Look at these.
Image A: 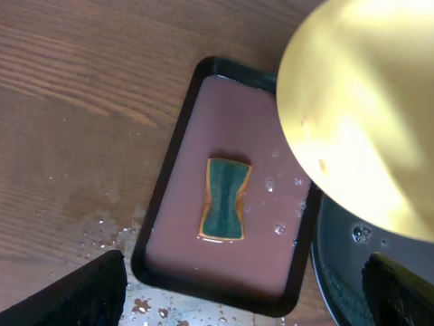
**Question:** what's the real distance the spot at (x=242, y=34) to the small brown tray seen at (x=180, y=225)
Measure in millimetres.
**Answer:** roughly 267 millimeters

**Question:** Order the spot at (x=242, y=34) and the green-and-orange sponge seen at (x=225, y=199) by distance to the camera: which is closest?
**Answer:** the green-and-orange sponge seen at (x=225, y=199)

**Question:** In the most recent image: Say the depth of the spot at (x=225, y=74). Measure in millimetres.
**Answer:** roughly 380 millimeters

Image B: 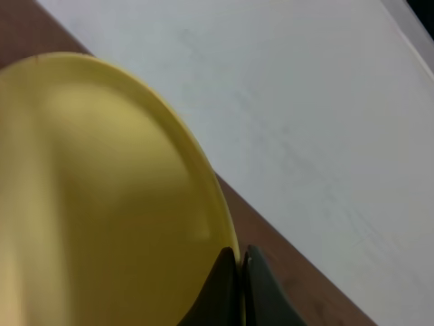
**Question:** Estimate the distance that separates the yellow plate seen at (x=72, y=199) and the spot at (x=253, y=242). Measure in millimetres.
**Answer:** roughly 432 millimeters

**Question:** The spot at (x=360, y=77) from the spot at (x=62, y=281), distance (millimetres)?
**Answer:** roughly 390 millimeters

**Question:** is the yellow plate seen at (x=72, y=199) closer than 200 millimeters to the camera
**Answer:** yes

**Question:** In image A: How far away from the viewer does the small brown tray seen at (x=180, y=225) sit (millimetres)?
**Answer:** roughly 355 millimeters

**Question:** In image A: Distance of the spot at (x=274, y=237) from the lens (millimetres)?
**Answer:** roughly 357 millimeters

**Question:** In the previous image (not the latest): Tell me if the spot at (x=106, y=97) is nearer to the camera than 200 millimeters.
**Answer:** no

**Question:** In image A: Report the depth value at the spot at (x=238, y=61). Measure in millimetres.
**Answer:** roughly 363 millimeters

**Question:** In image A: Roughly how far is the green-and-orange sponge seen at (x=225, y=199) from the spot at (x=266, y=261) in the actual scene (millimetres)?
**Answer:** roughly 92 millimeters

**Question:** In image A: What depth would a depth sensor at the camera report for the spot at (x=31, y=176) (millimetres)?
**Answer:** roughly 361 millimeters

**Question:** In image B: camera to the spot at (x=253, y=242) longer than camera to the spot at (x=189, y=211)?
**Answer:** yes

